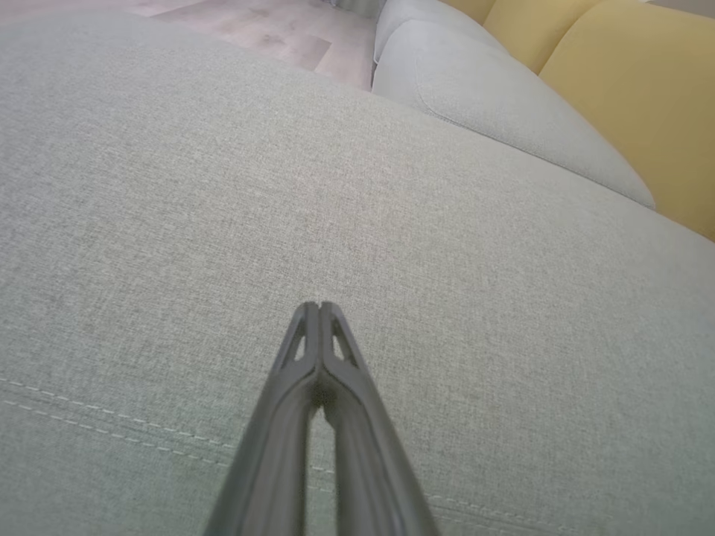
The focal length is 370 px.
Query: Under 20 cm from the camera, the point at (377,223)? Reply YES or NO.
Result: NO.
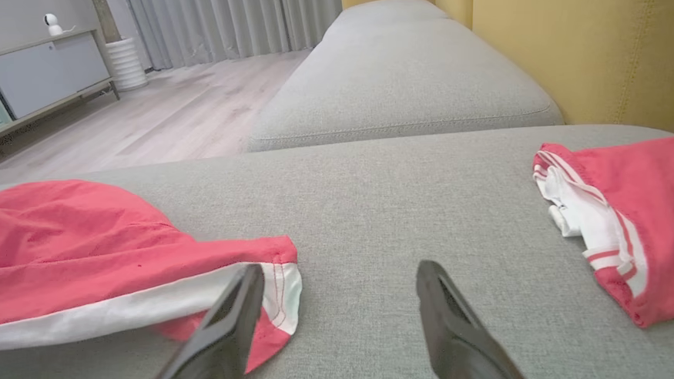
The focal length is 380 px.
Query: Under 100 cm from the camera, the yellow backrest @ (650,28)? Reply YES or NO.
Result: YES.
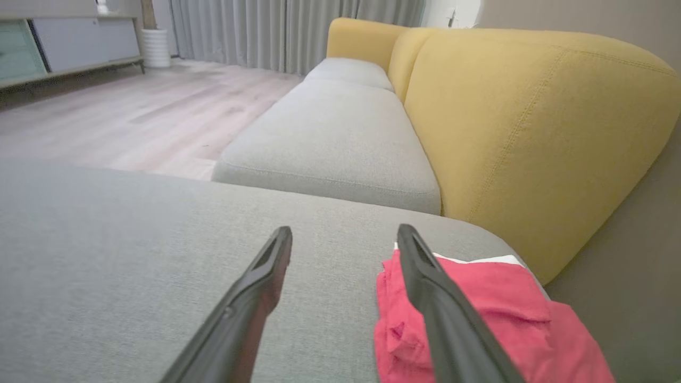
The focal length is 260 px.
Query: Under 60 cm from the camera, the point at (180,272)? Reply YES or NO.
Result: YES.
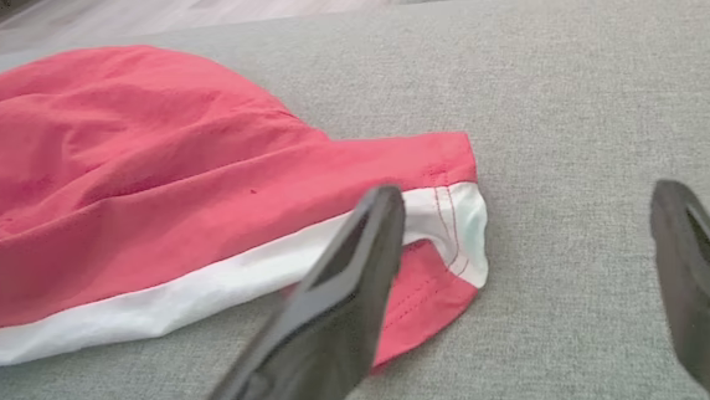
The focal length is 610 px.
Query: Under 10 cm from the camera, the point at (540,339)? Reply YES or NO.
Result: NO.
